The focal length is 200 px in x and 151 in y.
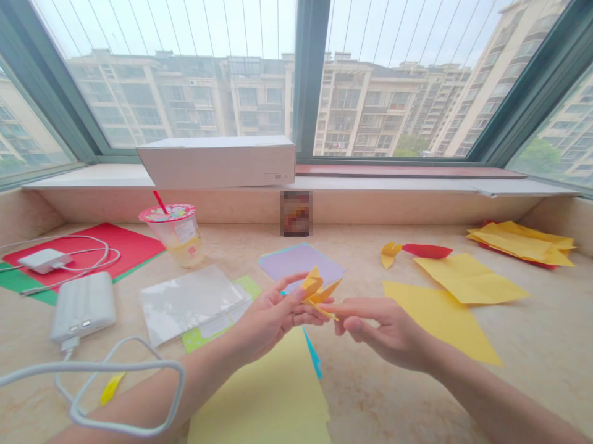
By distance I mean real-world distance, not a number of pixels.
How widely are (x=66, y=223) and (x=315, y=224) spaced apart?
2.620 feet

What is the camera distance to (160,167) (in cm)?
50.6

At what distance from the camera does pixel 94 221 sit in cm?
59.1

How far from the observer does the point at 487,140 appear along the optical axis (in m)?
0.784

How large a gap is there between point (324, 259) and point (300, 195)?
0.230m

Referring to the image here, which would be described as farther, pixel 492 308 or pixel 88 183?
pixel 88 183

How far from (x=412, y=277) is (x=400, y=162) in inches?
23.21

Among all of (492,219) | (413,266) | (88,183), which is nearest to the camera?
(413,266)

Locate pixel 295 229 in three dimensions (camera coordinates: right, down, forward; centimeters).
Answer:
(-0.5, 2.6, 55.1)

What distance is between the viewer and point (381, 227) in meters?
0.654

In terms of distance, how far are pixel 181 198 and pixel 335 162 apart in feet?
1.875

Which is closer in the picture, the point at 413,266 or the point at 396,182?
the point at 413,266

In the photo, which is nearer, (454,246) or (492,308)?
(492,308)

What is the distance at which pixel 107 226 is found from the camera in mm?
595

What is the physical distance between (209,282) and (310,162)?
2.101 ft

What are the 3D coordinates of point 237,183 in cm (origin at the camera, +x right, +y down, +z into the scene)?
(-16.2, -14.0, 52.9)

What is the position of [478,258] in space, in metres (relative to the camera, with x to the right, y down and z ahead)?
(0.459, 0.121, 0.513)

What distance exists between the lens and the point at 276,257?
0.487 m

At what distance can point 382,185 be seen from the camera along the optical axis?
1.946ft

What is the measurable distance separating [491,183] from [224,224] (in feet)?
2.822

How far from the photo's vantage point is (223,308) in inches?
13.43

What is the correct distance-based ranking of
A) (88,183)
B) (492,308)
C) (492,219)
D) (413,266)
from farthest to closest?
(492,219)
(88,183)
(413,266)
(492,308)

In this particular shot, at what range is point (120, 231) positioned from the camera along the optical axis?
569 mm
